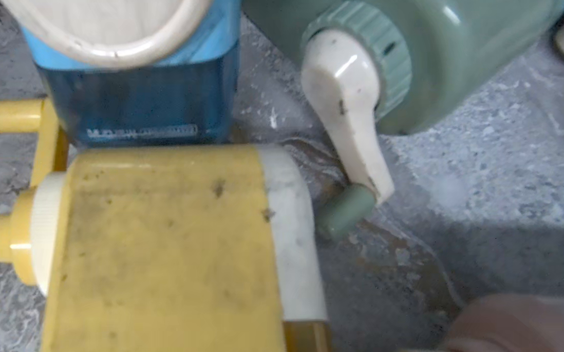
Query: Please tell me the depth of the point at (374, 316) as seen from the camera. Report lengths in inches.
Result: 5.0
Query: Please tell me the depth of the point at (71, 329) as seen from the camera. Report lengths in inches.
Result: 2.4
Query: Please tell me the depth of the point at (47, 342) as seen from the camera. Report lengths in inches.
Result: 2.3
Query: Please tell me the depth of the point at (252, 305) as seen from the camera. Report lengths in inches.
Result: 2.9
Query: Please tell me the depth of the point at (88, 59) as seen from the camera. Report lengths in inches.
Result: 2.7
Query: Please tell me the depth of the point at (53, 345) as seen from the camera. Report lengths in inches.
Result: 2.3
